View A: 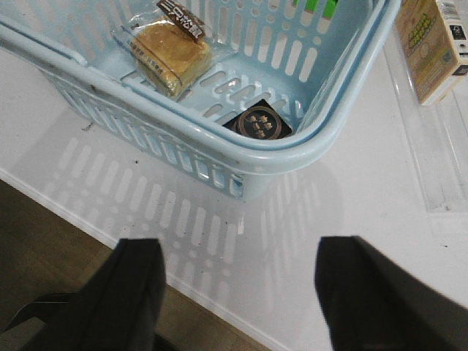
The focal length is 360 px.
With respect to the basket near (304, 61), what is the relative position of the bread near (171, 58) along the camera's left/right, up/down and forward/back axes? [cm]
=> left 15.3 cm; up 0.3 cm; back 0.1 cm
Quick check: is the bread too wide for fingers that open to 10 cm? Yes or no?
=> no
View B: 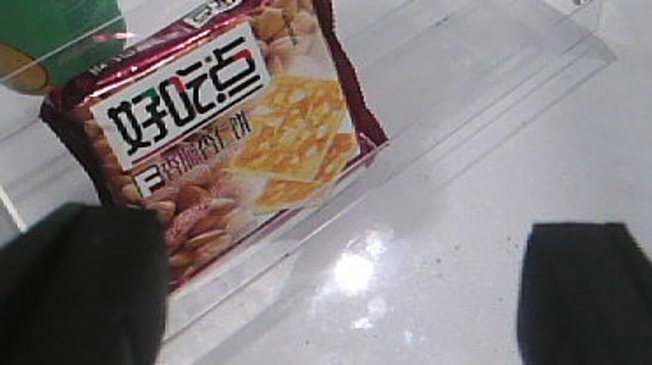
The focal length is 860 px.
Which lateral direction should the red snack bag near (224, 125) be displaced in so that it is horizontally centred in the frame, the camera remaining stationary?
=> right
